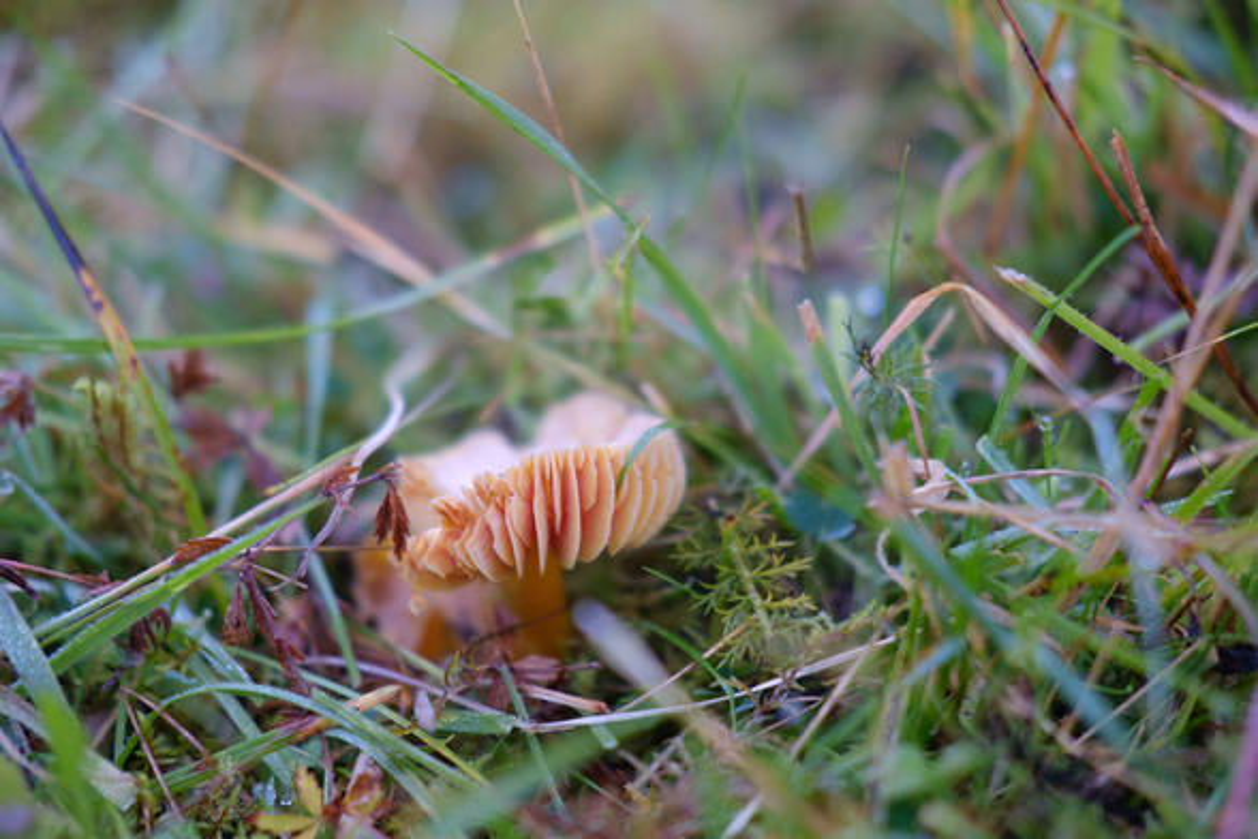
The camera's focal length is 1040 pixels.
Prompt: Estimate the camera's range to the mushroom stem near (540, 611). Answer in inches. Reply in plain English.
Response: I'd estimate 5.6 in.

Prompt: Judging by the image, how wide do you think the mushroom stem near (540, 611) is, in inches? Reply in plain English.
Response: Around 0.3 in across.

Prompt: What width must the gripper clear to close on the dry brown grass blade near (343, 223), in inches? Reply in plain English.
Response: About 0.1 in, judging by the image.

